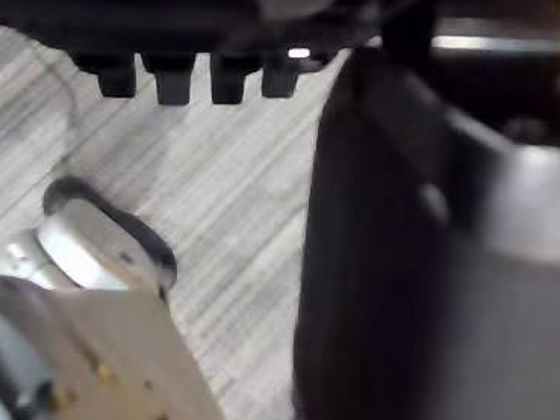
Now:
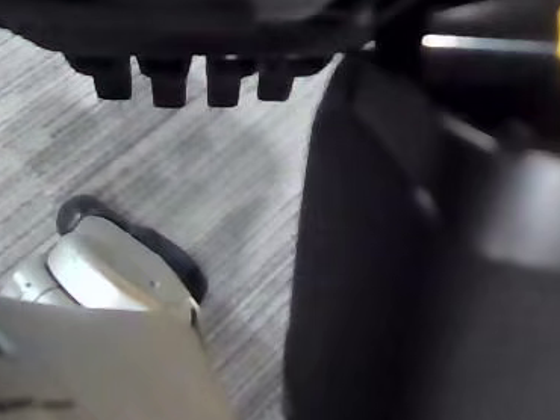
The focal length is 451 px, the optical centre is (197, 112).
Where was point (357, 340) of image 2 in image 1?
on the gripper
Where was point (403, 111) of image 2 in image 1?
on the gripper
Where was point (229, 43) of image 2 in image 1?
on the gripper
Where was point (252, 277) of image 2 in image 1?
hidden
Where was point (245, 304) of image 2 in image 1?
hidden
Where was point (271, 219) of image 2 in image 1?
hidden
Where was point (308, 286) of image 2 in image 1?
on the gripper
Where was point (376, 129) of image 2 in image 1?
on the gripper
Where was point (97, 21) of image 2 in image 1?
on the gripper
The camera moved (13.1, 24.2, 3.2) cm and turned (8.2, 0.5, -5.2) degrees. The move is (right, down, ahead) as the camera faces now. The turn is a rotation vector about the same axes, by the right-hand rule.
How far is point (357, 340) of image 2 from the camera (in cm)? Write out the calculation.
Same point in image 1: it moves with the camera, so can't triangulate
Depth ≈ 5.5 cm
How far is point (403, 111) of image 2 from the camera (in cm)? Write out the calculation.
Same point in image 1: it moves with the camera, so can't triangulate
Depth ≈ 4.8 cm
